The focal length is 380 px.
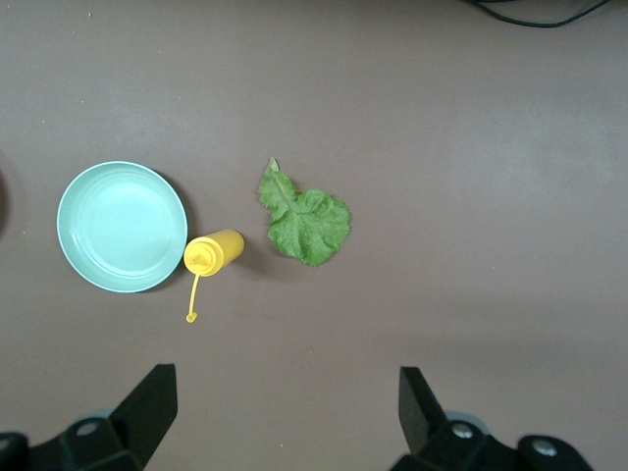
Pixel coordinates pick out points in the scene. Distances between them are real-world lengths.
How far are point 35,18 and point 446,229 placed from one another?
27.08 inches

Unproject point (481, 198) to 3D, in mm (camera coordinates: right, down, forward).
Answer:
(249, -58, 572)

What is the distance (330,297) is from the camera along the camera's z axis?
0.596m

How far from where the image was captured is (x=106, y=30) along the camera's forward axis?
556mm

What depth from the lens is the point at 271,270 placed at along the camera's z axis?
593 millimetres

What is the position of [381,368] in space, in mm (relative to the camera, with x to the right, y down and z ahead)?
(104, 211, 607)

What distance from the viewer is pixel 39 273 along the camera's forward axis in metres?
0.604

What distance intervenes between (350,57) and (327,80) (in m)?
0.048

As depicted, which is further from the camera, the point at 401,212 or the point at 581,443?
the point at 581,443

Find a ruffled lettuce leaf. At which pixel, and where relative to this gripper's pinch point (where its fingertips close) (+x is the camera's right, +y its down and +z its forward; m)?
[305, 222], offset (-0.006, -0.082, 0.407)

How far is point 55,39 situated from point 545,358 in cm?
89.7

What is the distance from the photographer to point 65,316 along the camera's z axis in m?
0.611

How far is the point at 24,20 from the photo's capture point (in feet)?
1.829

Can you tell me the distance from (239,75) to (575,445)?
0.793 meters

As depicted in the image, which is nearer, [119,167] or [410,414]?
[410,414]

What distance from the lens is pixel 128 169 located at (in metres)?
0.565

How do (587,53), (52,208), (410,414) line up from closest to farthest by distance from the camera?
(410,414) < (587,53) < (52,208)

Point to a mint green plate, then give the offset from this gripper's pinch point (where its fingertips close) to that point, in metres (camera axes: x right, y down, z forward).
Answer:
(123,228), offset (-0.289, -0.074, 0.422)

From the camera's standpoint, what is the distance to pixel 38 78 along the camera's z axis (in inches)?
22.32

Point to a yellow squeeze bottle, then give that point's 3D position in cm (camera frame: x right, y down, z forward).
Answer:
(213, 253), at (-12.0, 1.9, 44.0)
